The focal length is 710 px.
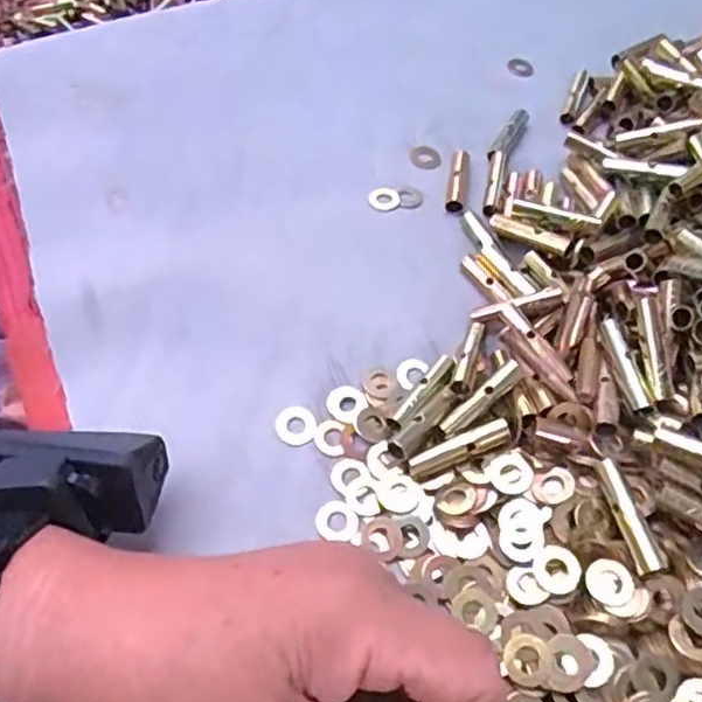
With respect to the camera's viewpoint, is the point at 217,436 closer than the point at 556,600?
No

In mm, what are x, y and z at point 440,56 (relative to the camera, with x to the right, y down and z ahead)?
(57, -186, 441)

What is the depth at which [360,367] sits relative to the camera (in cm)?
31.9

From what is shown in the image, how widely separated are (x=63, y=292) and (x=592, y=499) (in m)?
0.241

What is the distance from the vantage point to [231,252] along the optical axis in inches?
13.39

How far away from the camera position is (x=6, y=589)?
0.196 meters

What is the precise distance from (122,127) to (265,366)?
0.530 ft

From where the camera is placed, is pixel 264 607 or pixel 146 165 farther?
pixel 146 165

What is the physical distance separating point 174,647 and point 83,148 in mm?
274

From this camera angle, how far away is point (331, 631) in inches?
7.26

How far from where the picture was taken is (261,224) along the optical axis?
0.349 meters

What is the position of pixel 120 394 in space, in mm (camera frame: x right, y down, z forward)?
(-99, 18, 304)

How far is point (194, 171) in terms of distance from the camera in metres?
0.361

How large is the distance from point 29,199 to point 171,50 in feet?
0.420

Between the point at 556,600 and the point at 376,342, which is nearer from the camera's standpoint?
the point at 556,600

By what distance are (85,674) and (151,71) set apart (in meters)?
0.322

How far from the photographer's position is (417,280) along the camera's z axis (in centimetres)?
34.7

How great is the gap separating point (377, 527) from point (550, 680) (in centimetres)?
8.1

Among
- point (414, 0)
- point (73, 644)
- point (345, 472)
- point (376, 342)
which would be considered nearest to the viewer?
point (73, 644)

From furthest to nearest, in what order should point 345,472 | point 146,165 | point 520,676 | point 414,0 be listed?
point 414,0, point 146,165, point 345,472, point 520,676

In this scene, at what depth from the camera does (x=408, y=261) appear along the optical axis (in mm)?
354

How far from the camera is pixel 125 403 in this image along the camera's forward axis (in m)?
0.302

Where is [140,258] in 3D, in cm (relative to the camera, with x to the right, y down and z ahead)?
(-9.9, -4.4, 33.3)
